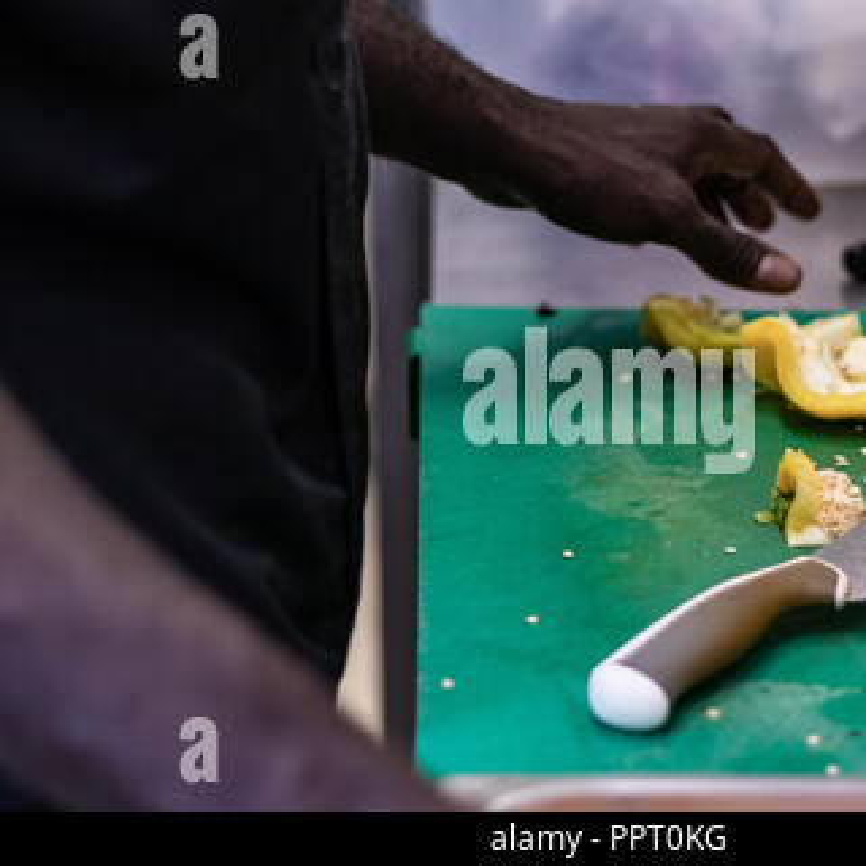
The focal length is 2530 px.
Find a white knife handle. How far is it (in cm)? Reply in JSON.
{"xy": [702, 642], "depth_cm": 106.6}
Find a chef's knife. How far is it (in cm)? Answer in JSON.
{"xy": [815, 577], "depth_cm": 112.1}
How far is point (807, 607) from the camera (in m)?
1.14
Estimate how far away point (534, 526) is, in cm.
122.4
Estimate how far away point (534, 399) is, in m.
1.36
